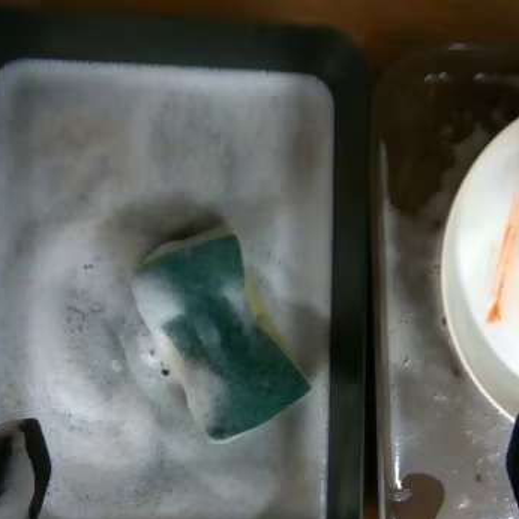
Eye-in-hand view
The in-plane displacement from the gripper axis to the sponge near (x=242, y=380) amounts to 18mm left and 69mm down.
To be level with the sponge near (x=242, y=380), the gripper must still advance 106mm.
